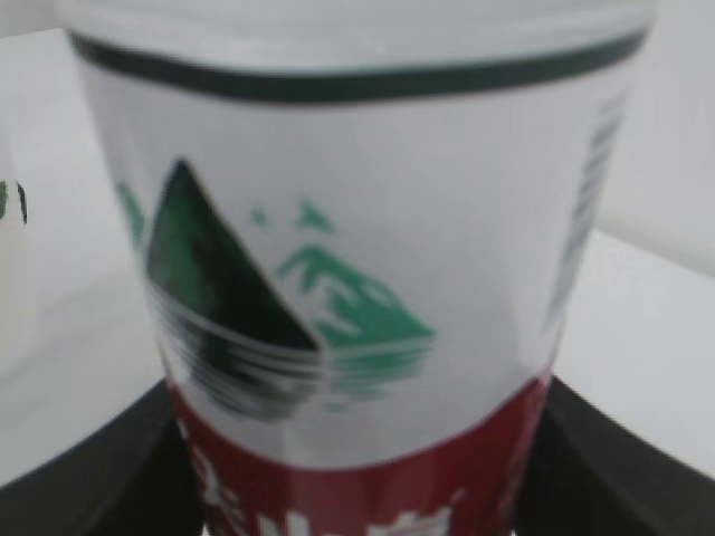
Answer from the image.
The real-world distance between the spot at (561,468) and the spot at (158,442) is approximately 6 cm.
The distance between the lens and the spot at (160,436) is 8 cm.
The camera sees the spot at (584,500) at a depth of 8 cm.
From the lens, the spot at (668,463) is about 8 cm away.
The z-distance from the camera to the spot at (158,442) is 8 cm.
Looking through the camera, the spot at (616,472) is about 7 cm away.
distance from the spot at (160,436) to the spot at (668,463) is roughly 7 cm
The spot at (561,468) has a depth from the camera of 8 cm.
